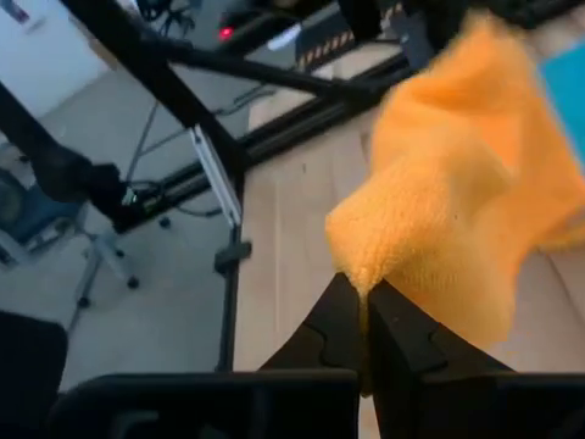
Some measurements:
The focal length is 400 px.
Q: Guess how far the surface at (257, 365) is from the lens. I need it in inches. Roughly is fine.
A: That's 17 in.
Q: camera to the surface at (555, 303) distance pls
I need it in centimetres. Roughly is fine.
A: I'd say 30 cm.
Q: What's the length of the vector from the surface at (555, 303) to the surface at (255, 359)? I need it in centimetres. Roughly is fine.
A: 30 cm or so.
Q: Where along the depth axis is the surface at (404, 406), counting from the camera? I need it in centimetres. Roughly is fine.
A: Somewhere near 7 cm.
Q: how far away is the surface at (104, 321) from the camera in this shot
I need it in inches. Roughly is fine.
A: That's 85 in.
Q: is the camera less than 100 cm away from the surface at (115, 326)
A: nope
